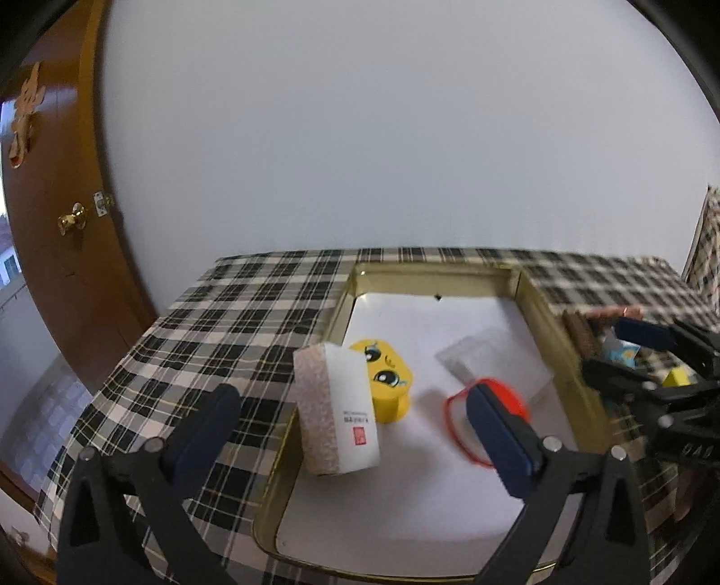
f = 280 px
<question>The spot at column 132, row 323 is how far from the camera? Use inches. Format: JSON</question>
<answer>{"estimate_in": 19.7}</answer>
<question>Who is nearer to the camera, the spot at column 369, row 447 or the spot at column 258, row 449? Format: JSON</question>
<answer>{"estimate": "spot at column 369, row 447"}</answer>
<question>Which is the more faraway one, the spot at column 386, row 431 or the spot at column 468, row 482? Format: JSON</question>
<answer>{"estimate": "spot at column 386, row 431"}</answer>
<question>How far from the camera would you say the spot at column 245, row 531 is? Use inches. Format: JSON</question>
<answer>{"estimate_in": 4.7}</answer>
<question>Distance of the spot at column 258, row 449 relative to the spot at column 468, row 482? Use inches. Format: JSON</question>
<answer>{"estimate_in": 5.8}</answer>
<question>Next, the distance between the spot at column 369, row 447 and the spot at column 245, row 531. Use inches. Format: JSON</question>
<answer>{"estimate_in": 3.9}</answer>
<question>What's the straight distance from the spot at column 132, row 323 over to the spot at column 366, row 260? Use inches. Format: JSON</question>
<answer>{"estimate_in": 22.0}</answer>
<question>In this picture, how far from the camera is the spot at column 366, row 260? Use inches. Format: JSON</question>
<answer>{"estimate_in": 17.0}</answer>
